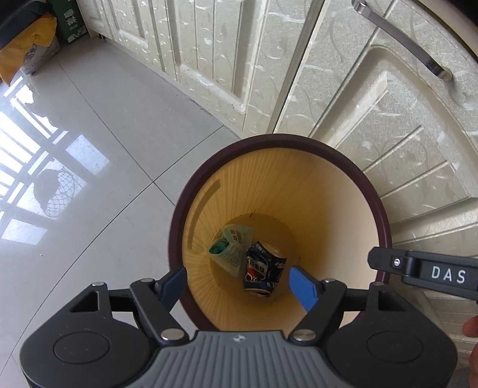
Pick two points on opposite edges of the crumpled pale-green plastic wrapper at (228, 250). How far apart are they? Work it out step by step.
Real size ≈ 9.1 cm
Endpoints: (224, 269), (235, 223)
Apparent size = sqrt((235 - 224)^2 + (269 - 223)^2) = 47 px
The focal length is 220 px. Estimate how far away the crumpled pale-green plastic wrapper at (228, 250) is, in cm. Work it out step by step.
Depth = focal length * real size / apparent size = 220 * 9.1 / 47 = 42.6 cm
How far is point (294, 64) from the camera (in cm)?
22.2
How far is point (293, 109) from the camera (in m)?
0.291
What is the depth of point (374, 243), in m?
0.234
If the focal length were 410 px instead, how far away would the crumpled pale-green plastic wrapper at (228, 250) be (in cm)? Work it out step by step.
Depth = focal length * real size / apparent size = 410 * 9.1 / 47 = 79.4 cm
